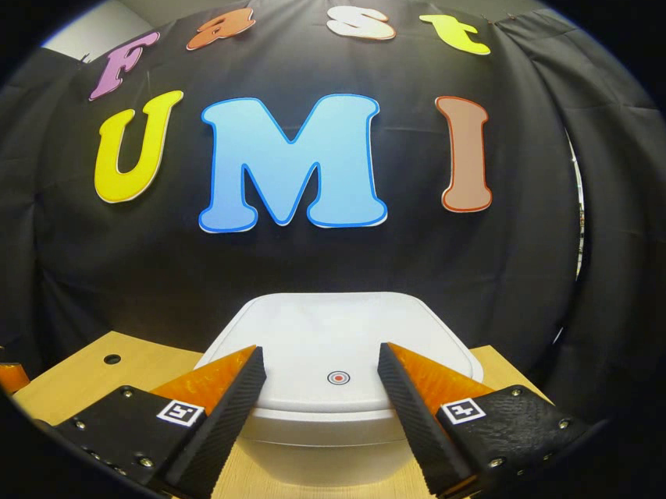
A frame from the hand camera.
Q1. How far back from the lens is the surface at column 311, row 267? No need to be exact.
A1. 46 cm

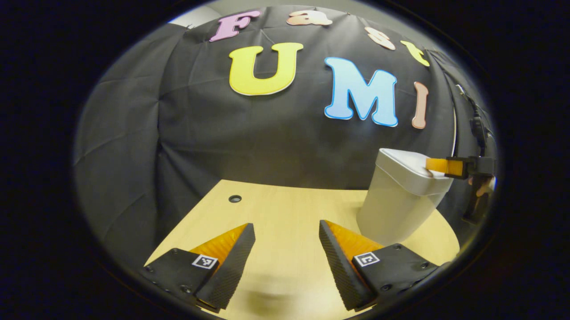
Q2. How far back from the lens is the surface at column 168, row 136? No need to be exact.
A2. 62 cm

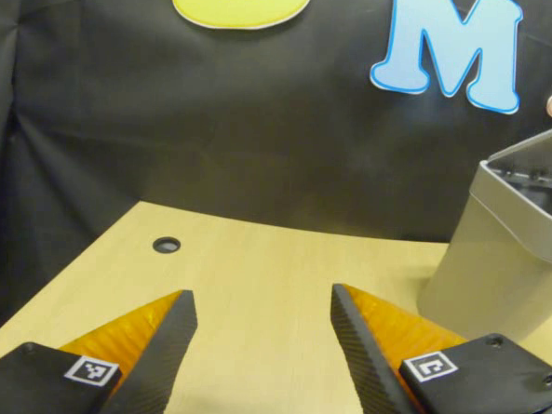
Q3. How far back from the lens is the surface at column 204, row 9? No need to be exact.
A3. 44 cm

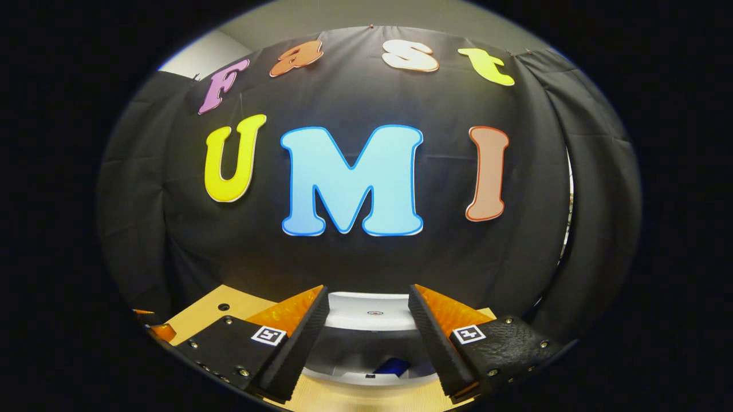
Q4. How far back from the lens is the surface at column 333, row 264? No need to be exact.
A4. 46 cm

